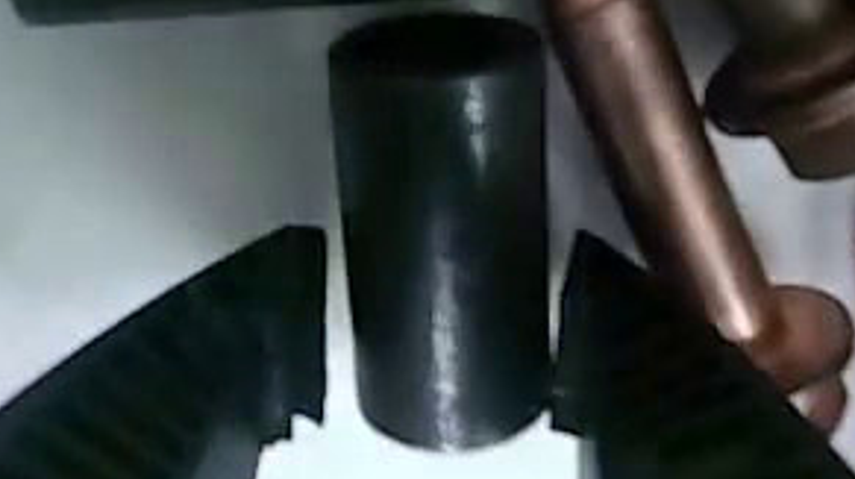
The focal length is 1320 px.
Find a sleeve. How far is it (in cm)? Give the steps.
Position in the image: (442, 221)
Edge pixels: (343, 233), (549, 230)
Apparent size = √((549 − 343)² + (233 − 230)²) = 206 px
Real size ≈ 1.7 cm
Depth = focal length × real size ÷ apparent size = 1320 × 1.7 ÷ 206 = 10.9 cm
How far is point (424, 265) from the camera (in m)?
0.106
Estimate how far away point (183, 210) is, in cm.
12.1
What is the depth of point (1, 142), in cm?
11.8
